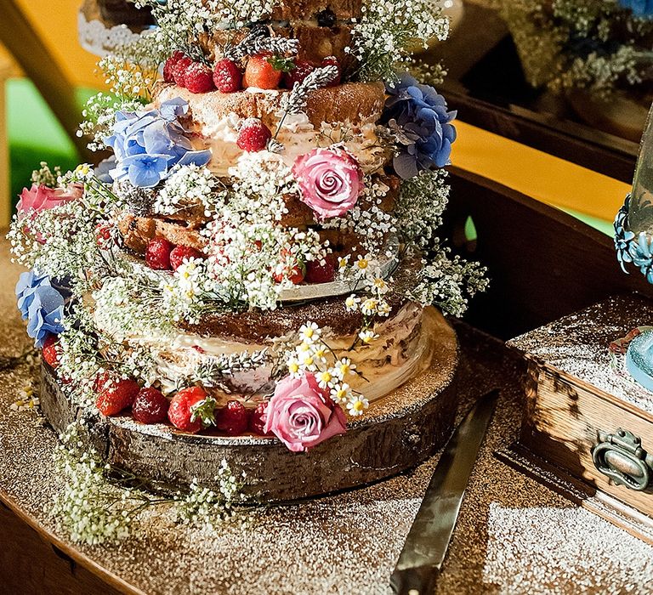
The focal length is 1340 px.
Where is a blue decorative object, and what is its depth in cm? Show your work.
Pixel: (418, 127)
Edges: (407, 74), (427, 168)
Size in the image = √((427 − 407)² + (168 − 74)²) = 96 px
Physical size ≈ 7.6 cm
Distance from the camera = focal length × physical size / size in the image = 1340 × 7.6 / 96 = 106.1 cm
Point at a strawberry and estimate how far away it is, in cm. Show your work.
Pixel: (191, 410)
Edges: (167, 416), (214, 405)
Size in the image = √((214 − 167)² + (416 − 405)²) = 48 px
Physical size ≈ 3.6 cm
Distance from the camera = focal length × physical size / size in the image = 1340 × 3.6 / 48 = 100.5 cm
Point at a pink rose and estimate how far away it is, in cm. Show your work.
Pixel: (303, 414)
Edges: (270, 399), (343, 433)
Size in the image = √((343 − 270)² + (433 − 399)²) = 81 px
Physical size ≈ 5.9 cm
Distance from the camera = focal length × physical size / size in the image = 1340 × 5.9 / 81 = 97.6 cm
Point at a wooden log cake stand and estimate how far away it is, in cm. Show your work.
Pixel: (275, 464)
Edges: (58, 430), (452, 420)
Size in the image = √((452 − 58)² + (430 − 420)²) = 394 px
Physical size ≈ 30.5 cm
Distance from the camera = focal length × physical size / size in the image = 1340 × 30.5 / 394 = 103.7 cm
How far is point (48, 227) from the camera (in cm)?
109.2
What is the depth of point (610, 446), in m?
1.01
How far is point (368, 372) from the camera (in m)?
1.06
